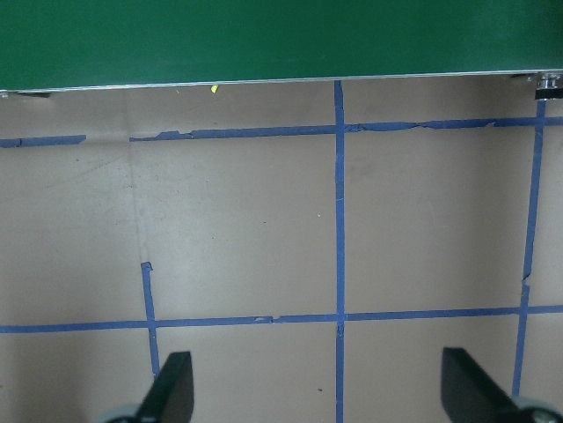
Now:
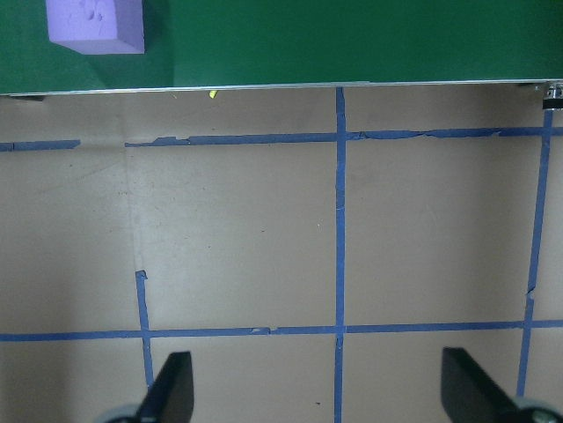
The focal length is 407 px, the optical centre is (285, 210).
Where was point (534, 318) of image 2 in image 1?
[530, 304]
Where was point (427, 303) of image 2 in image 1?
[426, 291]
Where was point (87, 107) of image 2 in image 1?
[92, 103]
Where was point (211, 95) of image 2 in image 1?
[213, 90]
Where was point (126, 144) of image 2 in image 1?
[130, 139]
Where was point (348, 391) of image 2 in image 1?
[350, 378]
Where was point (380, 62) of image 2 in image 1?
[377, 55]
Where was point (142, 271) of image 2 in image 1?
[148, 263]
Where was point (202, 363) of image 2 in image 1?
[207, 352]
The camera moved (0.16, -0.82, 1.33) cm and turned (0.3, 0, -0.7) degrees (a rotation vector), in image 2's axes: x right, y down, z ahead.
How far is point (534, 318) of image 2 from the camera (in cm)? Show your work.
In image 1: (530, 304)
Lens distortion: small
Corrected for the turn = (530, 304) rotated by (-0.3, 0, 0.7) degrees = (529, 309)
Shift in y = 309 - 318 = -9 px, too small to triangulate
Depth ≈ 51.6 cm
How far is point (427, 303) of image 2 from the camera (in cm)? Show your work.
In image 1: (426, 291)
Lens distortion: small
Corrected for the turn = (426, 291) rotated by (-0.3, 0, 0.7) degrees = (425, 295)
Shift in y = 295 - 303 = -8 px, too small to triangulate
Depth ≈ 51.2 cm
